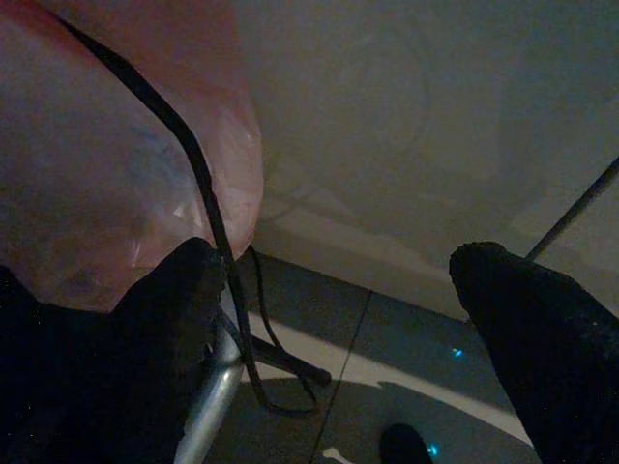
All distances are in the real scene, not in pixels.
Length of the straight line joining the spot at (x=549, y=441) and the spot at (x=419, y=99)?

I'd say 23.7 cm.

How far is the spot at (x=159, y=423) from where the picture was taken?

Depth: 6.3 cm.

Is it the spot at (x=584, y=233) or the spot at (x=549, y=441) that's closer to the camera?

The spot at (x=549, y=441) is in front.

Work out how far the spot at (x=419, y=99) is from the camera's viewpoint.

Roughly 26.2 cm from the viewpoint.

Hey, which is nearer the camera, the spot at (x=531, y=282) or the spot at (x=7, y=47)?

Looks like the spot at (x=531, y=282).

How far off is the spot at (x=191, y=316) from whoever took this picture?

7.7 cm from the camera.

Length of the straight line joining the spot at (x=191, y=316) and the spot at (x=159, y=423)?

It comes to 2.0 cm.

